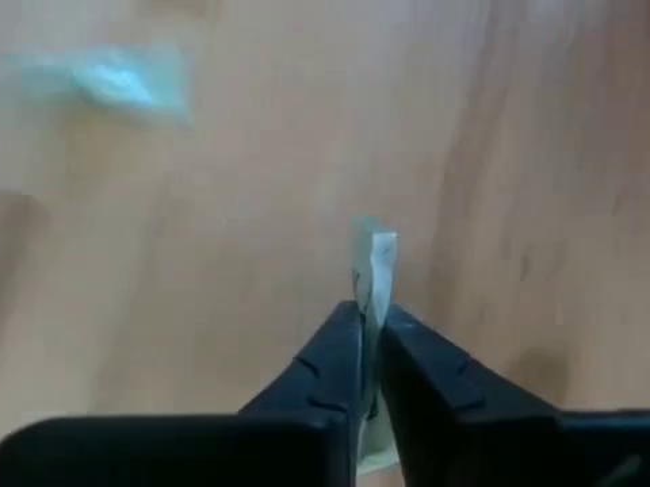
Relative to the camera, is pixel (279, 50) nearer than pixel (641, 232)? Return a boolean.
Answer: False
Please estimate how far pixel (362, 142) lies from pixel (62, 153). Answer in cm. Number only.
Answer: 10.2
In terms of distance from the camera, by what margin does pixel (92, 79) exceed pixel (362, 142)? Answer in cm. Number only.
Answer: 2.1
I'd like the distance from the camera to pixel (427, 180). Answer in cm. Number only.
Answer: 12.5
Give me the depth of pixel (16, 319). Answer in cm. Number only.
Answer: 14.1
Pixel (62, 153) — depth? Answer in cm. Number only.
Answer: 14.9
